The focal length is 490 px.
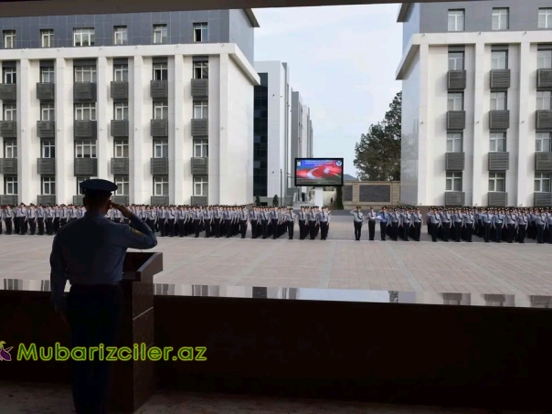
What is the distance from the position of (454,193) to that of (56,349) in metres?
28.7

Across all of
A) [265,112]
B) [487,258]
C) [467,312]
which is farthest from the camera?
[265,112]

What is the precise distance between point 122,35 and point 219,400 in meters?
31.8

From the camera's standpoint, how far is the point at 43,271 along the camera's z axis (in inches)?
473

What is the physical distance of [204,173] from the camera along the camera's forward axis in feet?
104

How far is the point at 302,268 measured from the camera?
43.3 feet

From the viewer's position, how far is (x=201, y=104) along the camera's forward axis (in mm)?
31673

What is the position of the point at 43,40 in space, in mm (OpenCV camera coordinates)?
(-15462, -11056, 32274)

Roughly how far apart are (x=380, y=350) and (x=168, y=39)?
3051 cm

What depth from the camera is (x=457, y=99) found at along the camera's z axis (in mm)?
30020

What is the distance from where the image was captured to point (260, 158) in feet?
178

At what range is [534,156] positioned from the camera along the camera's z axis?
1159 inches

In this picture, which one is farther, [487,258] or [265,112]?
[265,112]

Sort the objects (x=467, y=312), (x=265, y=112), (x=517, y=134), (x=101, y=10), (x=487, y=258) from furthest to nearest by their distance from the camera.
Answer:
(x=265, y=112), (x=517, y=134), (x=487, y=258), (x=101, y=10), (x=467, y=312)

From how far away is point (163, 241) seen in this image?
66.4 feet

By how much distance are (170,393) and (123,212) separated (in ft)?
5.64

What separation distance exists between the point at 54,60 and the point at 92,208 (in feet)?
109

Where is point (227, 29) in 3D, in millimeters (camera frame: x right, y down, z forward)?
(-3073, -11128, 30671)

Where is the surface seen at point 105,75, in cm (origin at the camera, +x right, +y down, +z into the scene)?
(-1103, -851, 3147)

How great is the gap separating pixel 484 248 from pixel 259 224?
30.8 ft

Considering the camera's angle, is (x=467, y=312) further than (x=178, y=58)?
No

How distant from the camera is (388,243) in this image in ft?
65.8
